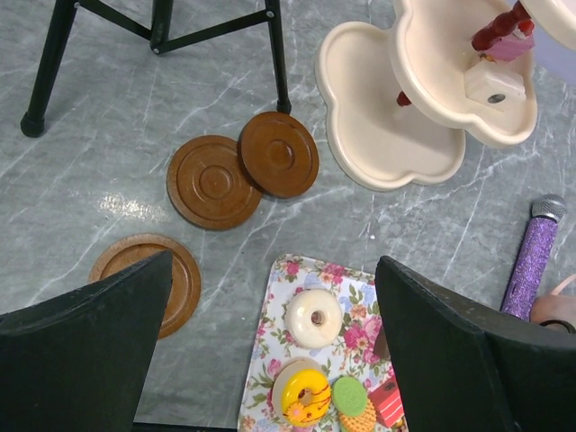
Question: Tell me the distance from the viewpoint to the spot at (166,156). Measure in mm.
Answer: The camera is 395 millimeters from the spot at (166,156).

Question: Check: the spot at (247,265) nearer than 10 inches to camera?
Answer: No

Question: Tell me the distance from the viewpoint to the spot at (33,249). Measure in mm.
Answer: Maybe 335 millimeters.

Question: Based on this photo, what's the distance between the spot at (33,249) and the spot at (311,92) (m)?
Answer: That's roughly 0.374 meters.

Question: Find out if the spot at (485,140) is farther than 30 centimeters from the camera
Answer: Yes

